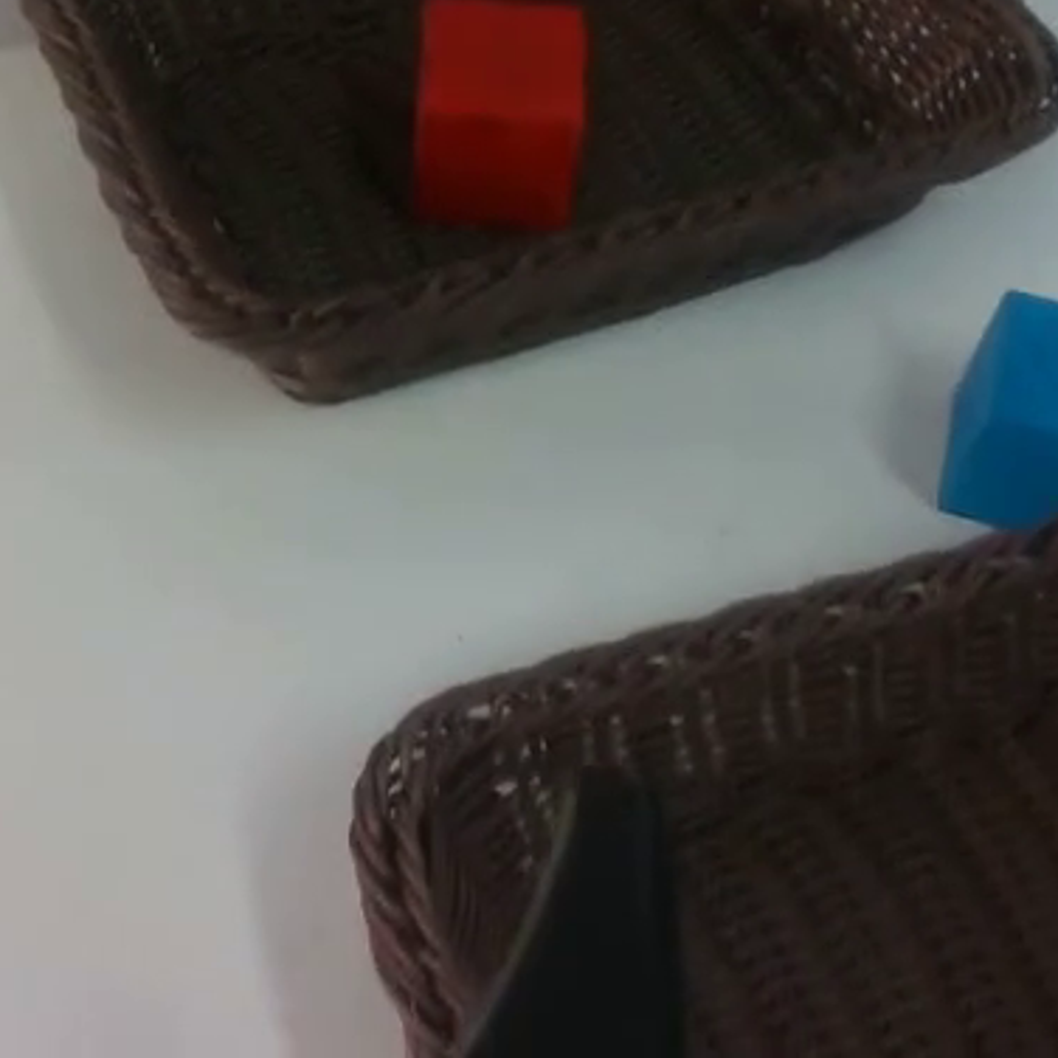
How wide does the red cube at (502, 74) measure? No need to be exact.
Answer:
5 centimetres
